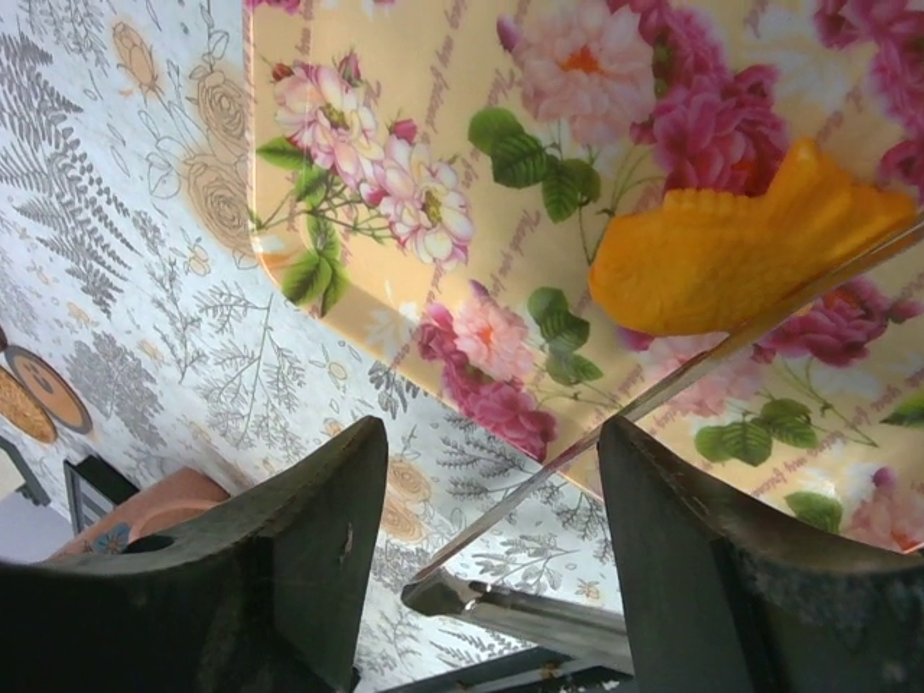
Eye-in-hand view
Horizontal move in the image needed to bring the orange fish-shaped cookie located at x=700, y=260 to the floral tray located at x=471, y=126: left.
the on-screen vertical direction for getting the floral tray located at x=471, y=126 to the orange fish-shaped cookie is down
